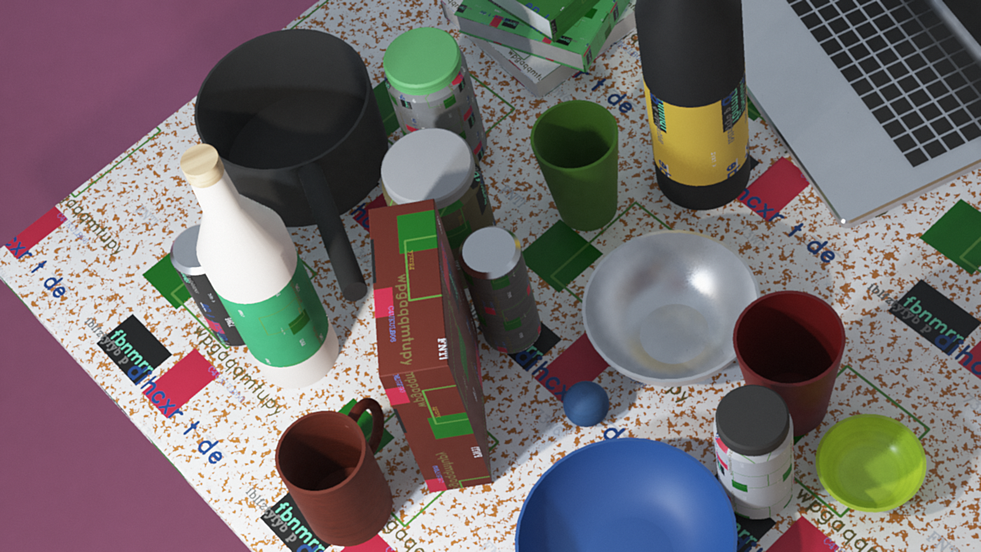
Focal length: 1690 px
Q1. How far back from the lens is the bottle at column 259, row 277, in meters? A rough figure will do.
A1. ~1.4 meters

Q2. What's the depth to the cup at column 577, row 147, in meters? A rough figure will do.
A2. ~1.6 meters

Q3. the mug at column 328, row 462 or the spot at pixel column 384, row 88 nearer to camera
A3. The mug at column 328, row 462

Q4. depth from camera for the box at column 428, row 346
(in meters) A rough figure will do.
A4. ~1.3 meters

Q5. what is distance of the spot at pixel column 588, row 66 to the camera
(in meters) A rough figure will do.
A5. ~1.6 meters

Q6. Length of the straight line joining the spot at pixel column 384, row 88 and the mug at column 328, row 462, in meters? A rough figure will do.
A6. ~0.4 meters

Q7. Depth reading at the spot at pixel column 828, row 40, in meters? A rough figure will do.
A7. ~1.6 meters

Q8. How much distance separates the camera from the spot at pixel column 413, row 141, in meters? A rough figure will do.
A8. ~1.5 meters

